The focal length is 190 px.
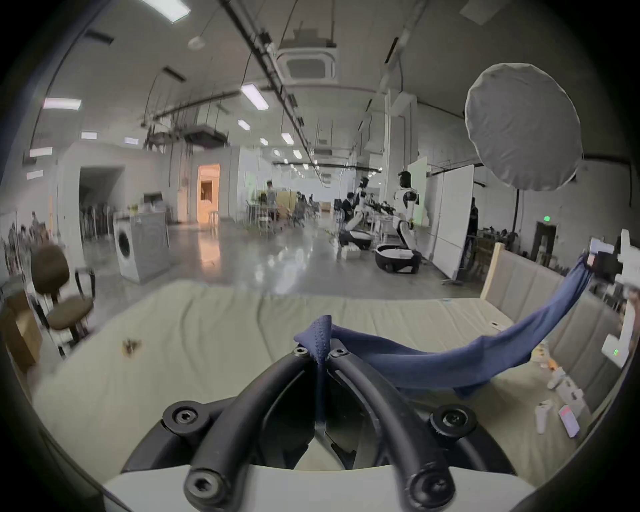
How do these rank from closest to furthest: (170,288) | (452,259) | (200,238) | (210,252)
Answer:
(170,288) < (452,259) < (210,252) < (200,238)

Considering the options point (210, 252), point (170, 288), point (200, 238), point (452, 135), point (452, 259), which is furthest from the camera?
point (452, 135)

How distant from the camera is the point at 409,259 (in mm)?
2641

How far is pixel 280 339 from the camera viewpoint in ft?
1.923

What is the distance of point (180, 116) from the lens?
14.567 ft

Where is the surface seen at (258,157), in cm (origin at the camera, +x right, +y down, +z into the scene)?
(-250.5, -400.5, 672.1)

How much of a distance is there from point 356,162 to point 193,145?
248.62 inches

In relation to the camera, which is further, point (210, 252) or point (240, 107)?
point (240, 107)

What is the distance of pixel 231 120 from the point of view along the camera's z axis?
18.951ft

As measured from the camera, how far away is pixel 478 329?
2.077ft

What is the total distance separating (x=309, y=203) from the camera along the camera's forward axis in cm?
681.6

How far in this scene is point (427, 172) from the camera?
140.61 inches

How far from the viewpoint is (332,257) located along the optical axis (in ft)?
11.192

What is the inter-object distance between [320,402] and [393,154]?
21.017 feet

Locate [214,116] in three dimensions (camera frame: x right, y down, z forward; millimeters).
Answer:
(-4052, -5377, 5205)

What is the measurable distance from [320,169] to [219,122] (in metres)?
4.550

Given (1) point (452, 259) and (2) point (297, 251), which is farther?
(2) point (297, 251)

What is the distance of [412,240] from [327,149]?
6.033 meters

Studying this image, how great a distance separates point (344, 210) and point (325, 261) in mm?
2127

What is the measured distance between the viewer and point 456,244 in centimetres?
244.4

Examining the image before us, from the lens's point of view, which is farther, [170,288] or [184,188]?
[184,188]

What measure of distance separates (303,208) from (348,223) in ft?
9.801

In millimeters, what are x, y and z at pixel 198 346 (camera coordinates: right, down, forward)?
(-385, 285, 478)
